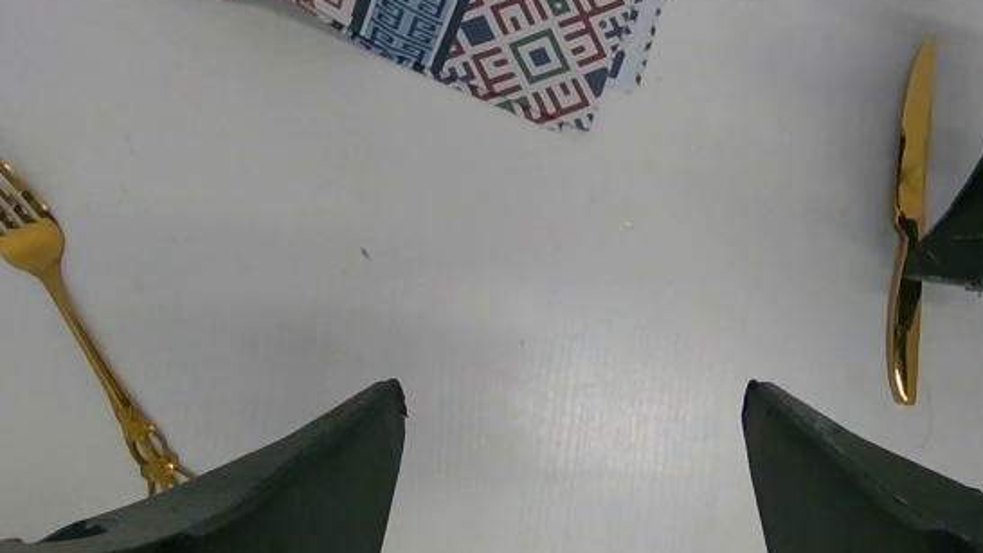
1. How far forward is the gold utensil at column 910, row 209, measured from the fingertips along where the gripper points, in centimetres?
The gold utensil at column 910, row 209 is 21.8 cm ahead.
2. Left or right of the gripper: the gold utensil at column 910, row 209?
Hmm, right.
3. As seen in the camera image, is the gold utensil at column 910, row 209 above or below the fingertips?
The gold utensil at column 910, row 209 appears above the fingertips in the camera image.
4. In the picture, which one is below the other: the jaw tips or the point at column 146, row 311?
The jaw tips appear below the point at column 146, row 311 in the picture.
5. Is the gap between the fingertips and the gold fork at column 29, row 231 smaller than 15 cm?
Nope
